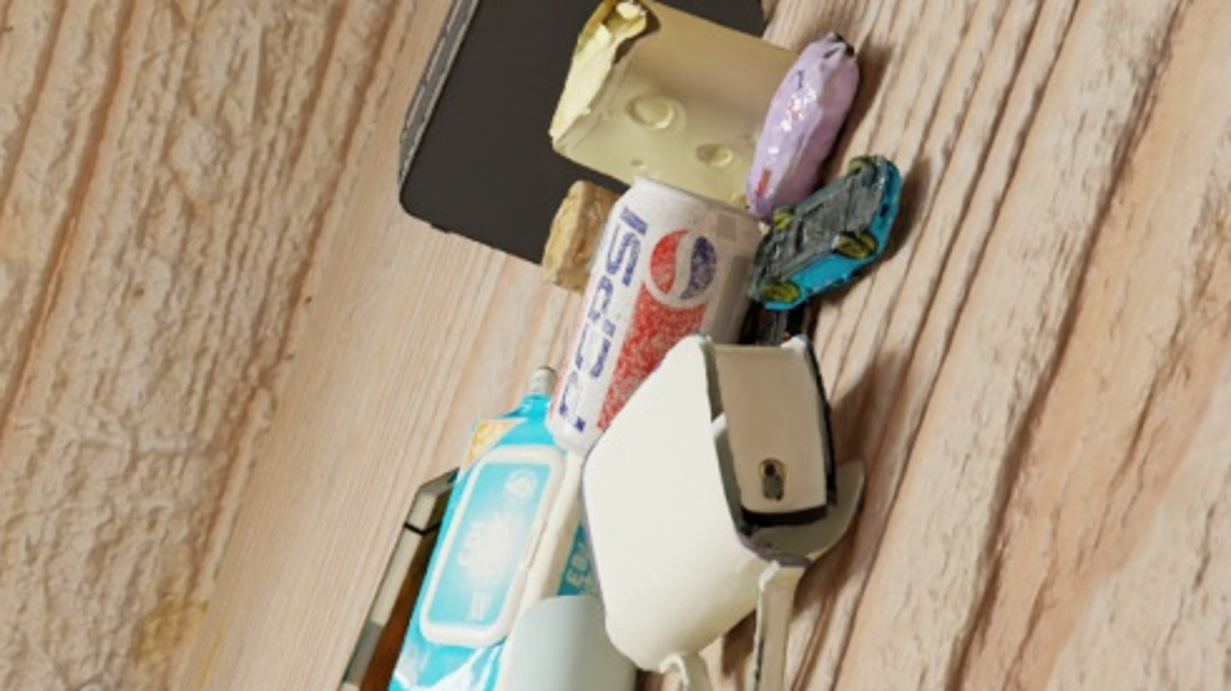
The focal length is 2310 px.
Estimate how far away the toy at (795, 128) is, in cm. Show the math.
Endpoints: (841, 38), (758, 218)
Real size ≈ 9.9 cm
Apparent size = sqrt((841 - 758)^2 + (218 - 38)^2) = 198 px
Depth = focal length * real size / apparent size = 2310 * 9.9 / 198 = 115.5 cm
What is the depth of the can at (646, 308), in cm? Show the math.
Endpoints: (666, 185), (582, 449)
Real size ≈ 13.6 cm
Apparent size = sqrt((666 - 582)^2 + (449 - 185)^2) = 277 px
Depth = focal length * real size / apparent size = 2310 * 13.6 / 277 = 113.4 cm
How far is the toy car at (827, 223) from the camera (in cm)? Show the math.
Endpoints: (751, 290), (903, 181)
Real size ≈ 8.5 cm
Apparent size = sqrt((903 - 751)^2 + (290 - 181)^2) = 187 px
Depth = focal length * real size / apparent size = 2310 * 8.5 / 187 = 105.0 cm
